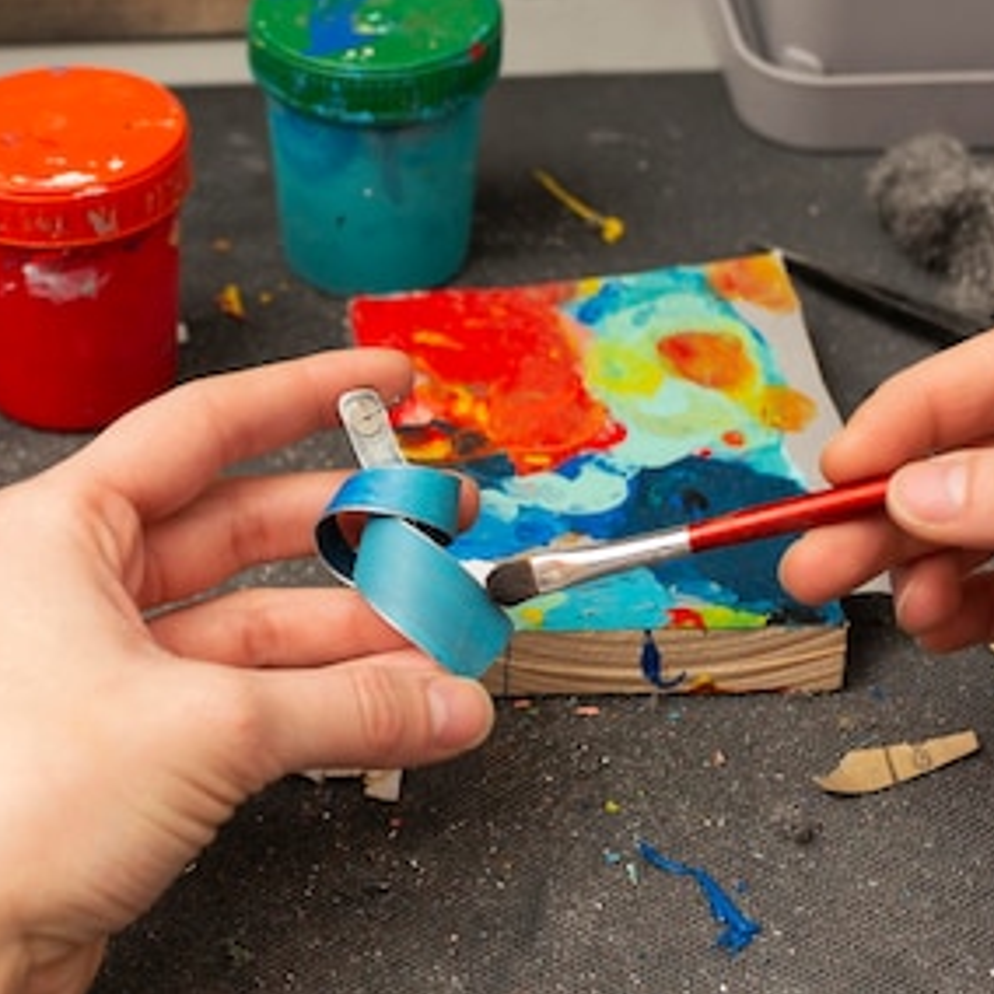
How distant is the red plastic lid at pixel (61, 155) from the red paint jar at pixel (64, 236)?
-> 1.8cm.
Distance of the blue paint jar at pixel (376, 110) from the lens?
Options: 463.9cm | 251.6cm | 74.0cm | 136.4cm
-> 74.0cm
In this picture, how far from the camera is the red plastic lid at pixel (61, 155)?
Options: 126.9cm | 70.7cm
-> 70.7cm
